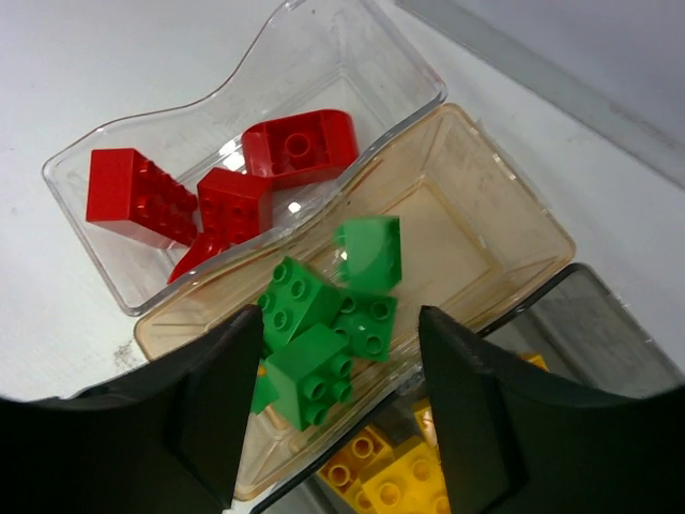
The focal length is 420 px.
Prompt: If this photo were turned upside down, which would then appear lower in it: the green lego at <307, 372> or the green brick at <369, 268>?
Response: The green brick.

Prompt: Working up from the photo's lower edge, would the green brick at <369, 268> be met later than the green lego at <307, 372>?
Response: Yes.

